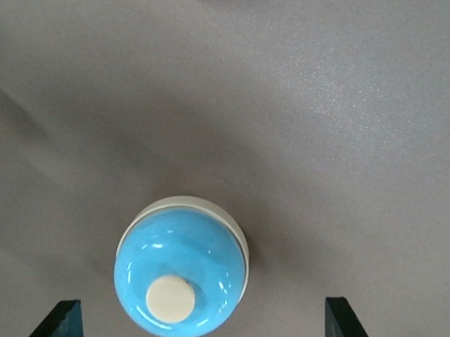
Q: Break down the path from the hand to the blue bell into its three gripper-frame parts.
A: To get to the blue bell: 11 millimetres to the left, 14 millimetres up and 6 millimetres forward.
